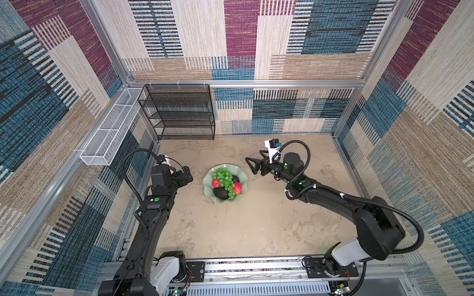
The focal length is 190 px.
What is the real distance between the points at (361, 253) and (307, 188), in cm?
22.5
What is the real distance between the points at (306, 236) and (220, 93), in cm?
83.7
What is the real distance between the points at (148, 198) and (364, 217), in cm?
58.8
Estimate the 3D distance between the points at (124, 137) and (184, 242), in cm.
51.2
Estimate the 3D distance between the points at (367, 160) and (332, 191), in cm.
56.8
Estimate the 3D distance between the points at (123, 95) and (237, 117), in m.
0.610
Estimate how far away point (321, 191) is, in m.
0.583
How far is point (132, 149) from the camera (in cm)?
100.2
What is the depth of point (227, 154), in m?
1.138
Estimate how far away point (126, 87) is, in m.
0.920
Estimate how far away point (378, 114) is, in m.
0.886
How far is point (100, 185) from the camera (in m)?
0.770
